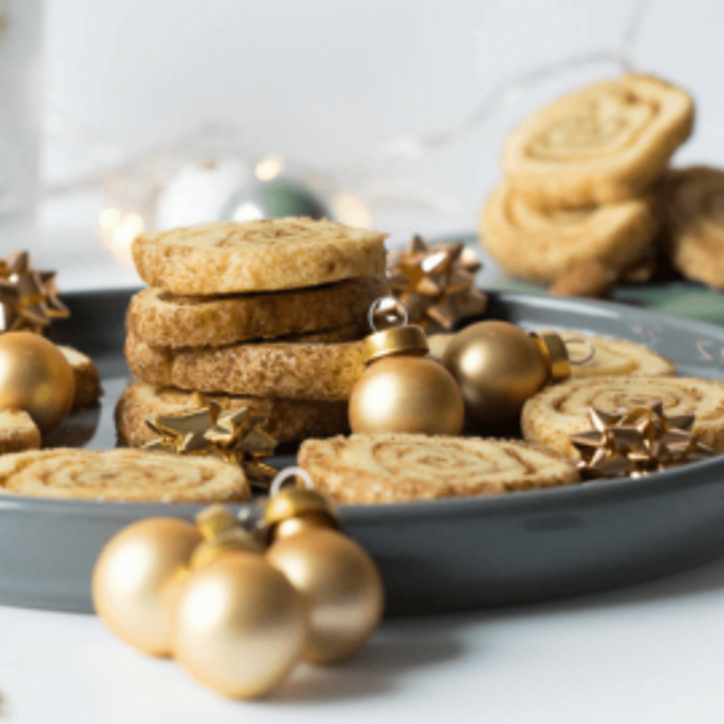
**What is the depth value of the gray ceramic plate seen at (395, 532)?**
0.372 m

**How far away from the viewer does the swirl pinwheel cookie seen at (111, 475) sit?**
0.405 m

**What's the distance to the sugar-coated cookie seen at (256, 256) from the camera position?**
0.459 m

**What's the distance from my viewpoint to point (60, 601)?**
0.386 m

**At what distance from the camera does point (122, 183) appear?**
0.861 m

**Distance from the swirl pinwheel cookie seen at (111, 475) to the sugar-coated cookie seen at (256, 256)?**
0.078 m

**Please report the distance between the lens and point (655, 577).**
0.398 m

